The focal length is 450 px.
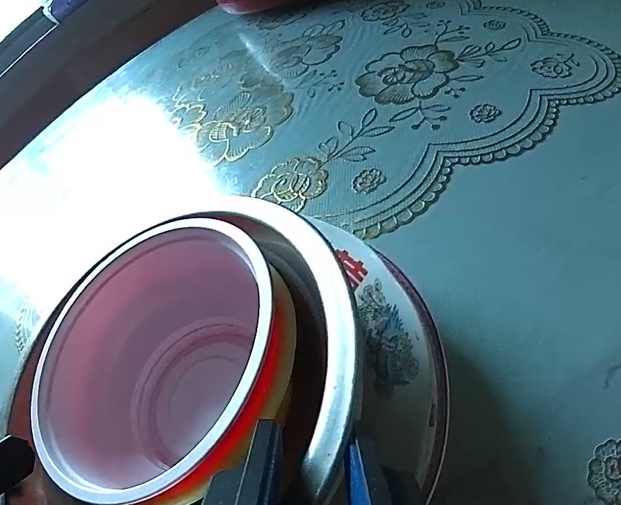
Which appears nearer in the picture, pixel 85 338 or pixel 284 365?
pixel 284 365

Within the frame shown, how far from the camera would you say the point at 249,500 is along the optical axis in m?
0.08

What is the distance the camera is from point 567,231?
199mm

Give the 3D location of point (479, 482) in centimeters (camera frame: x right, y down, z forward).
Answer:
(6.5, 8.6, 14.7)

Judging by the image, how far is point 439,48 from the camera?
1.150ft

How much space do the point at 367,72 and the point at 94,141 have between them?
15.57 inches

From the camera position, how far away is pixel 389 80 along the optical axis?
1.128 feet

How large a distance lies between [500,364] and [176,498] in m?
0.14

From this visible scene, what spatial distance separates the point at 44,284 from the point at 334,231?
326 mm

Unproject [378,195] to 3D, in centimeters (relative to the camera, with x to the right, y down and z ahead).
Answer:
(4.0, -3.4, 26.5)

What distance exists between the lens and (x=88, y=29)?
1.17 meters

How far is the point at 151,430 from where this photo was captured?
178 millimetres

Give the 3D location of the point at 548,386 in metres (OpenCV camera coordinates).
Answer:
(0.097, 0.052, 0.159)

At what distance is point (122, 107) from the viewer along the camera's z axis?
1.956 ft

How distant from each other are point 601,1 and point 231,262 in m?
0.43

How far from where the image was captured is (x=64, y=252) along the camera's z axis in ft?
1.31

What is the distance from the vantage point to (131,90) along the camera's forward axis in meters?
0.64

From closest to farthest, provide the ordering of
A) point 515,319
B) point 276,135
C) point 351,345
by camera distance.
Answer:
point 351,345 → point 515,319 → point 276,135

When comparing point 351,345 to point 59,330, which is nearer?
point 351,345

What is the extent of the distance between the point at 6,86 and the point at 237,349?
1488 mm

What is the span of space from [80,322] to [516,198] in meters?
0.23

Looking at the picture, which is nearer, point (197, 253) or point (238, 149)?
point (197, 253)

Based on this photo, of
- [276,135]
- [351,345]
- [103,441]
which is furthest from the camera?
[276,135]
